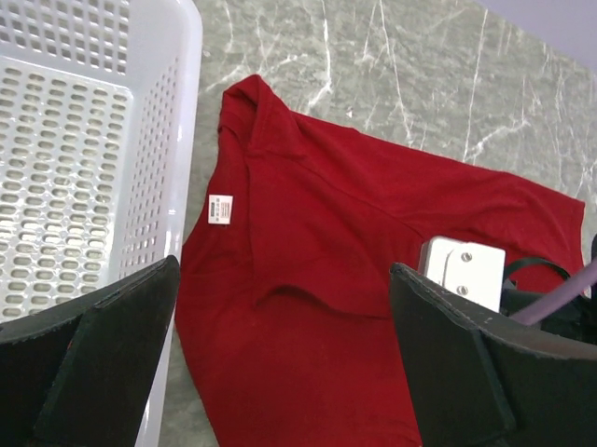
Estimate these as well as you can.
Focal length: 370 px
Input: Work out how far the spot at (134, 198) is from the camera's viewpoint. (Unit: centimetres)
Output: roughly 29.0 centimetres
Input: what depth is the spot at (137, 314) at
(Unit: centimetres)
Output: roughly 11.2 centimetres
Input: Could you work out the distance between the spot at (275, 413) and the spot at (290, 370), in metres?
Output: roughly 0.040 metres
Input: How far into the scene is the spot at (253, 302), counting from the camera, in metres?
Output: roughly 0.345 metres
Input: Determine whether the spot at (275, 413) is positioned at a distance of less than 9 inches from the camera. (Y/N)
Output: N
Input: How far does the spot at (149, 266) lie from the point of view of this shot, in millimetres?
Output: roughly 131 millimetres
